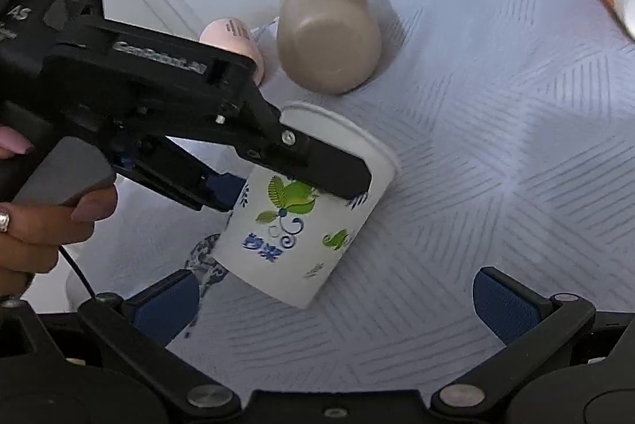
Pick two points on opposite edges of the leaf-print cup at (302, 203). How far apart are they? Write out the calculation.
Physical size ≈ 5.3 cm
Edge pixels: (250, 175), (356, 233)
Apparent size = √((356 − 250)² + (233 − 175)²) = 121 px
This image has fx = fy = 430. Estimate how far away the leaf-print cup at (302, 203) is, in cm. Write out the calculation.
Depth = focal length × physical size ÷ apparent size = 430 × 5.3 ÷ 121 = 18.8 cm
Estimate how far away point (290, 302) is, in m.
0.186
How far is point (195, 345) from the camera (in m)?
0.229
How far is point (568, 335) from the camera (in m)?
0.070
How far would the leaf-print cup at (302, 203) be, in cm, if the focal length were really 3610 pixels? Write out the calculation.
Depth = focal length × physical size ÷ apparent size = 3610 × 5.3 ÷ 121 = 158.1 cm
